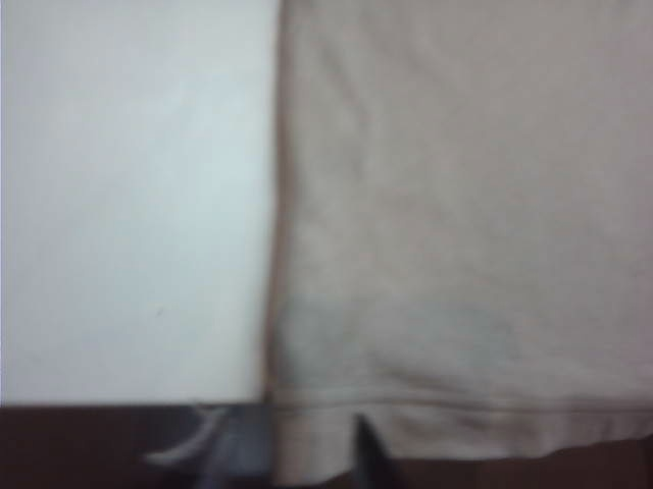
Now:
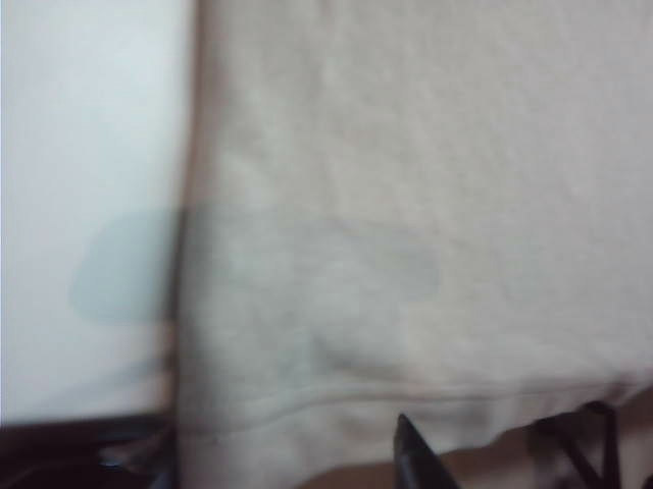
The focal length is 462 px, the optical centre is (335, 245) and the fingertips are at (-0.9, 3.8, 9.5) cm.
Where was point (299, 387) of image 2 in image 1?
[359, 386]
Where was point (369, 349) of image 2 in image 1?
[414, 364]
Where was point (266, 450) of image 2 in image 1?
[332, 426]
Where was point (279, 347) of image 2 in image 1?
[340, 356]
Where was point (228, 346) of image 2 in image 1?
[301, 353]
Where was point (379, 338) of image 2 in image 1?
[421, 355]
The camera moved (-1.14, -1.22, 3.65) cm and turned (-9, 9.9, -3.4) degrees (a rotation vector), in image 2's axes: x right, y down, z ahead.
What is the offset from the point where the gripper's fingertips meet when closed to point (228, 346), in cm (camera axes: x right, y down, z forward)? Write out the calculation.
In image 1: (301, 353)
Lens distortion: small
Corrected for the turn = (301, 353) rotated by (9, -9.9, 3.4) degrees = (216, 276)
Parallax in y = 276 - 346 = -70 px
Pixels from centre = 276 - 245 = 31 px
Depth = (focal length * move down - pixels from centre * move ahead) / parallax = (462 * (-1.22) - 31 * 3.65) / (-70) = (-563.64 - 113.15) / (-70) = -676.79 / (-70) = 9.7 cm
Right of the camera = (x - centre x) * depth / focal length = (228 - 335) * 9.7 / 462 = -2.2 cm
Down from the camera = (y - centre y) * depth / focal length = (346 - 245) * 9.7 / 462 = 2.1 cm
Offset = (right, down, depth) - fingertips = (-2.2, 2.1, 9.7) - (-0.9, 3.8, 9.5) = (-1.3, -1.7, 0.2) cm
Between the fingers? maybe
